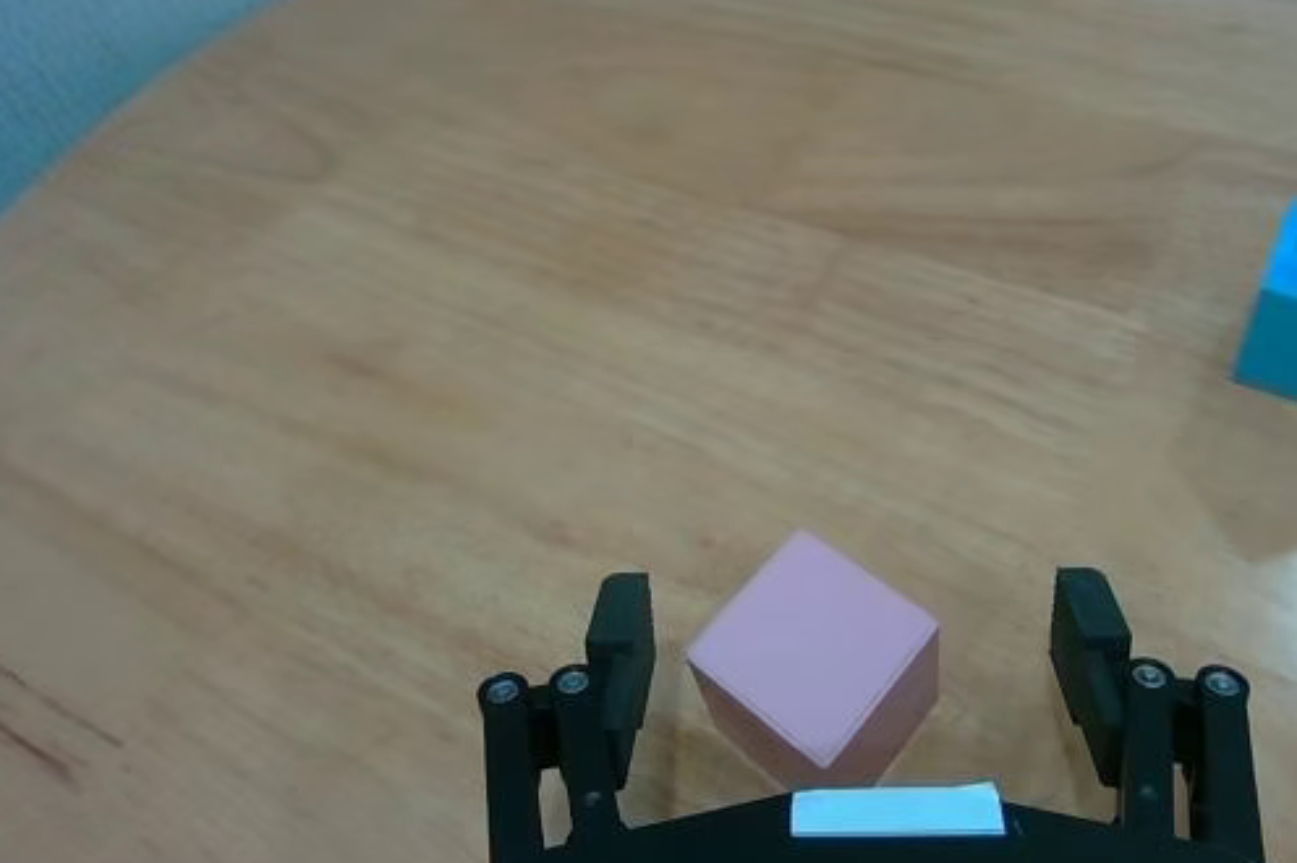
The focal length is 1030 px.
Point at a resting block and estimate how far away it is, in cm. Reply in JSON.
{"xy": [814, 665], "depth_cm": 16.2}
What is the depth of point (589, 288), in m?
0.273
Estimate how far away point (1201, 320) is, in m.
0.243
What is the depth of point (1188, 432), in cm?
22.2
